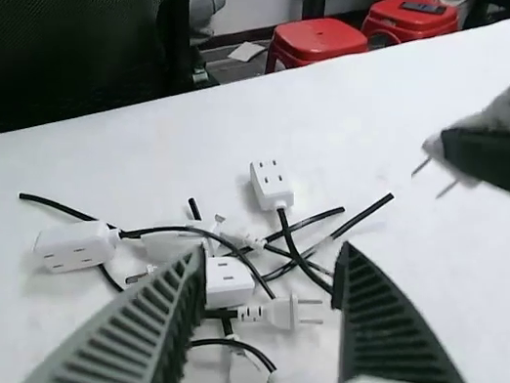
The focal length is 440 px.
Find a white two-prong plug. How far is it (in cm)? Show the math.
Position in the image: (282, 311)
Opposite edges: (237, 313), (307, 313)
Apparent size = 307 − 237 = 70 px
True size ≈ 4.4 cm
Distance from the camera = focal length × true size / apparent size = 440 × 4.4 / 70 = 27.7 cm
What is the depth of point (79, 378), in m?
0.079
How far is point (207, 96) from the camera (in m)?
0.501
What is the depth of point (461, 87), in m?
0.488
